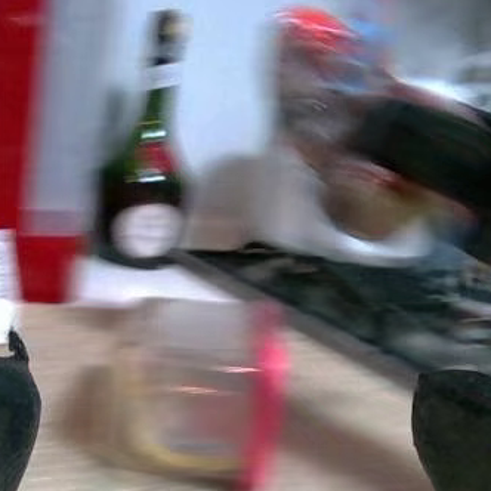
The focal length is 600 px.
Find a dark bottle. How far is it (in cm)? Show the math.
Position in the image: (138, 229)
Opposite edges: (136, 267), (156, 13)
Apparent span = sqrt((156 - 136)**2 + (267 - 13)**2) = 255 px
Physical span ~ 23.9 cm
Distance from the camera = focal length * physical span / apparent span = 600 * 23.9 / 255 = 56.2 cm
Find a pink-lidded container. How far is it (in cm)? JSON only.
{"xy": [164, 422], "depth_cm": 22.7}
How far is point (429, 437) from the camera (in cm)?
9.5
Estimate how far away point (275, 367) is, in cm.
22.0
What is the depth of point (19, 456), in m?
0.095
